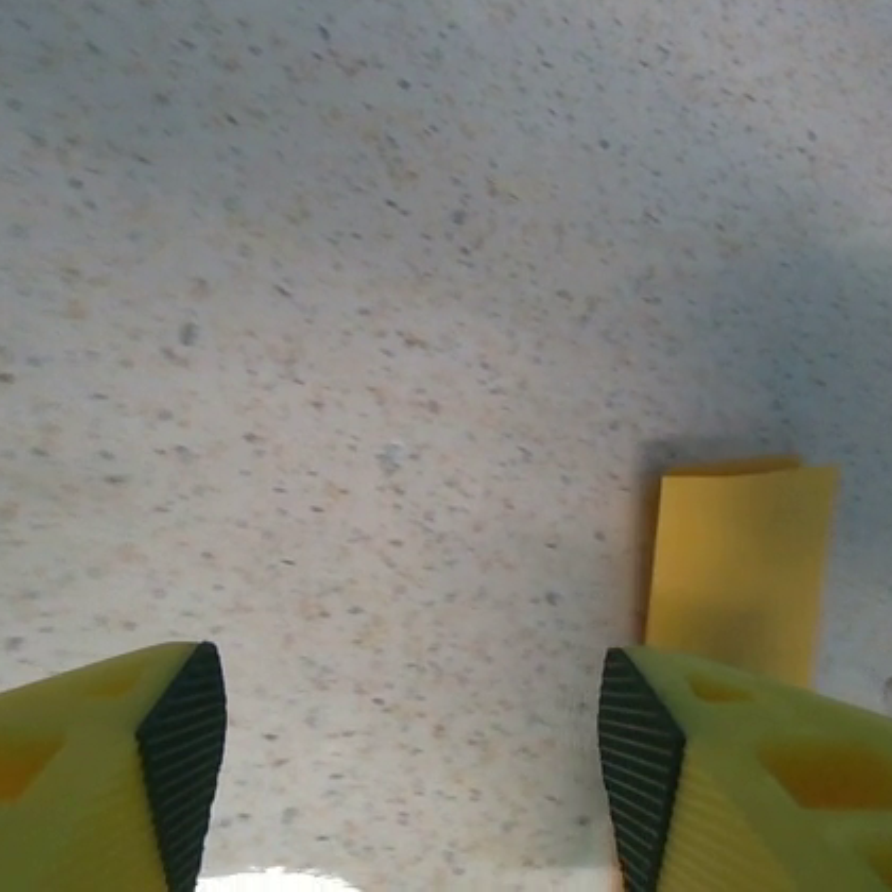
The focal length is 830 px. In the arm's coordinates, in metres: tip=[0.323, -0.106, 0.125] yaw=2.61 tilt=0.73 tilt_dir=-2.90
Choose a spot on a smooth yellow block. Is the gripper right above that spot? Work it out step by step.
Smooth yellow block: at (742, 540)
Spot straight below the gripper: (143, 532)
Offset right in the picture ≈ 0.192 m
Offset up in the picture ≈ -0.017 m
Picture right, in the arm's axes = (cos(yaw), sin(yaw)) = (cos(2.61), sin(2.61)) = (-0.862, 0.507)
Picture up, in the arm's axes = (-sin(yaw), cos(yaw)) = (-0.507, -0.862)
Move = offset right × picture right + offset up × picture up = 0.192 × (-0.862, 0.507) + (-0.017) × (-0.507, -0.862) = (-0.157, 0.112) m
New position = tip + move = (0.323, -0.106) + (-0.157, 0.112) = (0.166, 0.006) m
Distance to move = √((-0.157)² + 0.112²) = 0.193 m
Lined up (within 0.02 m)? 0.193 ≥ 0.02, so no
